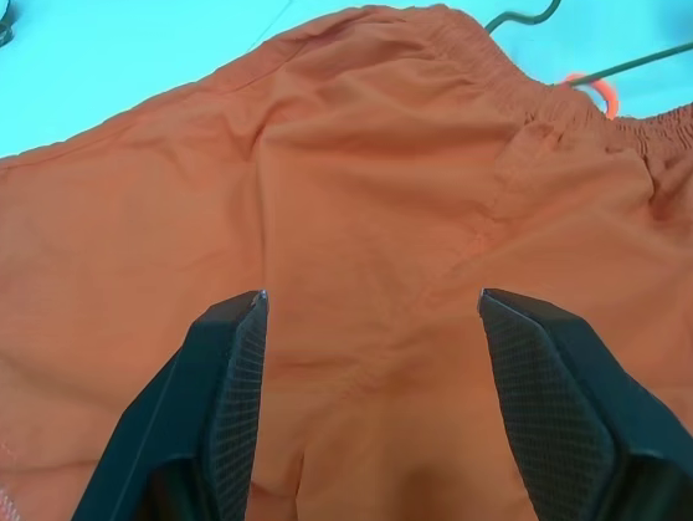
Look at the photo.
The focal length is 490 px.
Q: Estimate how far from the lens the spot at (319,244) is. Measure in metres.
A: About 0.214 meters
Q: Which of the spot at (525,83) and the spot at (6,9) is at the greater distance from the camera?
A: The spot at (6,9)
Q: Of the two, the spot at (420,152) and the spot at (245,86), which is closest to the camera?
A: The spot at (420,152)
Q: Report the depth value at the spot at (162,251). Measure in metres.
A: About 0.223 meters
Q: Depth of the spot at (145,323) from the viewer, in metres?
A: About 0.205 meters
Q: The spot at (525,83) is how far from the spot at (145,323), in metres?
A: About 0.229 meters
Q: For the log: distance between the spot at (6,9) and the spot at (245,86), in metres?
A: About 0.281 meters
